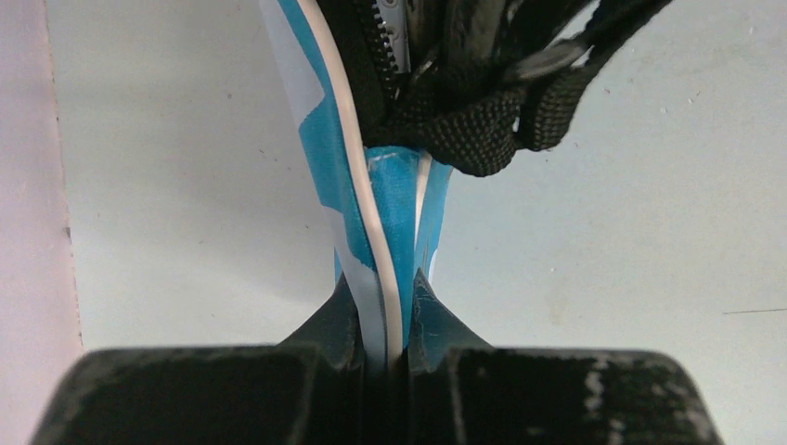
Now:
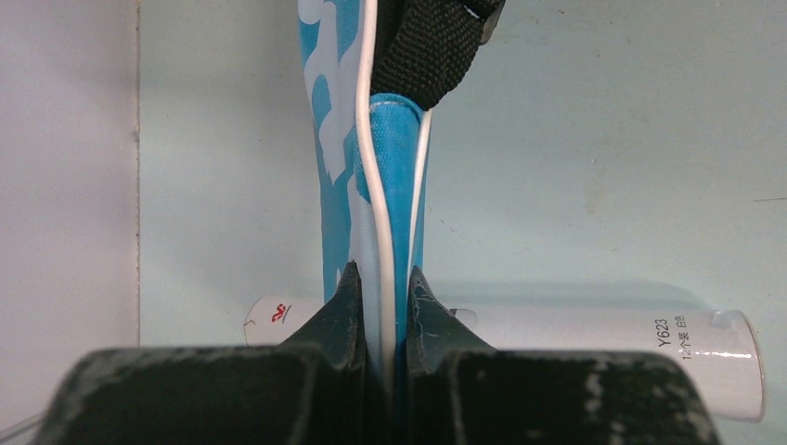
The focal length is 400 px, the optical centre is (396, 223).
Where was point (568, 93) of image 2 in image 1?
[519, 198]
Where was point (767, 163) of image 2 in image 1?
[732, 275]
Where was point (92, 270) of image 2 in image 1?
[26, 385]
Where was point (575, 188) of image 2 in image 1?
[537, 298]
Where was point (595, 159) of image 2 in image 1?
[554, 268]
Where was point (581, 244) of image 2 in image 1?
hidden
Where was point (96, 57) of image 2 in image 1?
[9, 158]
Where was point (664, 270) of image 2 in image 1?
hidden
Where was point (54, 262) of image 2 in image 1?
out of view
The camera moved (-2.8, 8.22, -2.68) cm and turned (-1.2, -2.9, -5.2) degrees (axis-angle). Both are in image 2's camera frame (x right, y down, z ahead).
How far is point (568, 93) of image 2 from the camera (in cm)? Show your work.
In image 1: (519, 198)
Lens distortion: small
With the camera's turn undone = (519, 198) rotated by (1.2, 2.9, 5.2) degrees = (544, 201)
Parallax in y = 201 − 93 = 108 px
Pixels from centre = 201 − 223 = -22 px
Depth = (focal length × move down − pixels from centre × move ahead) / parallax = (400 × 8.22 − (-22) × (-2.68)) / 108 = (3288 − 58.96) / 108 = 3229.04 / 108 = 29.9 cm
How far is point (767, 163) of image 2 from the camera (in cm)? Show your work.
In image 1: (732, 275)
Lens distortion: small
With the camera's turn undone = (732, 275) rotated by (1.2, 2.9, 5.2) degrees = (761, 301)
Parallax in y = 301 − 163 = 138 px
Pixels from centre = 301 − 223 = 78 px
Depth = (focal length × move down − pixels from centre × move ahead) / parallax = (400 × 8.22 − 78 × (-2.68)) / 138 = (3288 − (-209.04)) / 138 = 3497.04 / 138 = 25.3 cm
